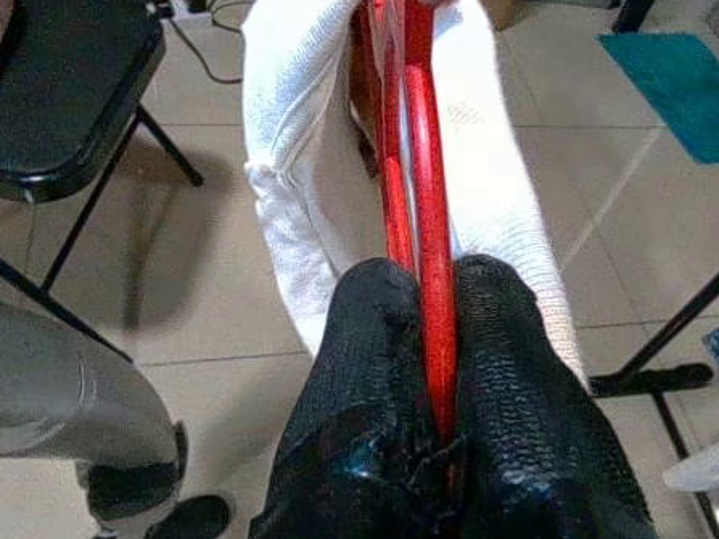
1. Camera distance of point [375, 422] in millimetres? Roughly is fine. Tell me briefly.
Approximately 63 mm.
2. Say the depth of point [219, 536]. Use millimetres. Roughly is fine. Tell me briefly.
About 925 mm from the camera.
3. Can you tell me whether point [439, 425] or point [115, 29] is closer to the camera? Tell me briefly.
Point [439, 425] is nearer.
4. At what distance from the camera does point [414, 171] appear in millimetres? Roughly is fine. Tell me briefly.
Looks like 82 mm.
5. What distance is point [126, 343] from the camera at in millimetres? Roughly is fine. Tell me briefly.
That's 1074 mm.
